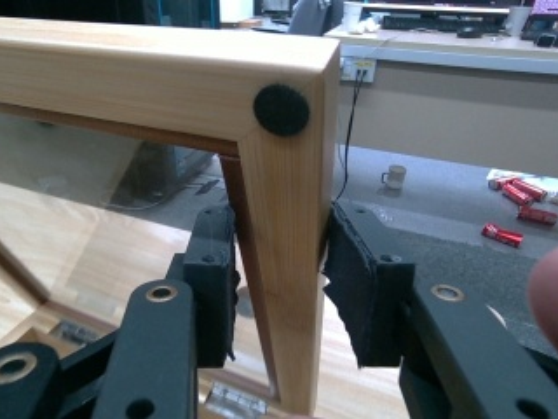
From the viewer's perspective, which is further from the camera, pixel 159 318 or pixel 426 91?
pixel 426 91

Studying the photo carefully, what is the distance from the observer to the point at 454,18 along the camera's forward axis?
147.1cm

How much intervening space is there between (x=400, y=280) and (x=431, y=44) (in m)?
1.418

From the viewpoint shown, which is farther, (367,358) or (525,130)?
(525,130)

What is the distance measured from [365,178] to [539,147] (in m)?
0.790

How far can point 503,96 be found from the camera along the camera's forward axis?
51.43 inches

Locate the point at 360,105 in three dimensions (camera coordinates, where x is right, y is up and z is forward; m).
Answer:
(0.309, 0.401, 1.488)

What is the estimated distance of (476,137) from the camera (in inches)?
55.47

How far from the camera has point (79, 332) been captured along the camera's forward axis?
275mm

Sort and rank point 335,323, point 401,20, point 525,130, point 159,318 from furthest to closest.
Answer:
1. point 401,20
2. point 525,130
3. point 335,323
4. point 159,318

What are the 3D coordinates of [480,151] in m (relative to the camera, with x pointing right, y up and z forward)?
(0.731, 0.213, 1.431)

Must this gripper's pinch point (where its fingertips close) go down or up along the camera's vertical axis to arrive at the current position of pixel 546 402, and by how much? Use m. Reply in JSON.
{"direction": "down", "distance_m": 0.018}

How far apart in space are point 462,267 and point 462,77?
0.681 meters

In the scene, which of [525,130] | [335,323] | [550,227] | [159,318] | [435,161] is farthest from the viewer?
[435,161]

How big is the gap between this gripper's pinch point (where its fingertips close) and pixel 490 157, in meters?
1.543

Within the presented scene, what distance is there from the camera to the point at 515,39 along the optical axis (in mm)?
1376

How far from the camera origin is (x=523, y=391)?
52 millimetres

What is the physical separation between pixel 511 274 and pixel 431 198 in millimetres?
545

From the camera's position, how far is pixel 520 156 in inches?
55.02

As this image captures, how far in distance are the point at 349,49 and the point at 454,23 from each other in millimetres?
439

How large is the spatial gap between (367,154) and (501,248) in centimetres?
89.4

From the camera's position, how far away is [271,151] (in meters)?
0.077

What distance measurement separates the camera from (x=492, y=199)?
1.879 m

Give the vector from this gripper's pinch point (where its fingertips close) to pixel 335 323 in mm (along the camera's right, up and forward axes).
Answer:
(56, -109, 275)

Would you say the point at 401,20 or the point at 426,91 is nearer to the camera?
the point at 426,91

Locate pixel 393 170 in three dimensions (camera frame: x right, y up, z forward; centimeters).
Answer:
(55.9, 19.4, 191.6)

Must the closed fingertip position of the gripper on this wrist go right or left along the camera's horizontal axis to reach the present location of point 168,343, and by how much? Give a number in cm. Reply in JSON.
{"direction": "left", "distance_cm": 1.7}
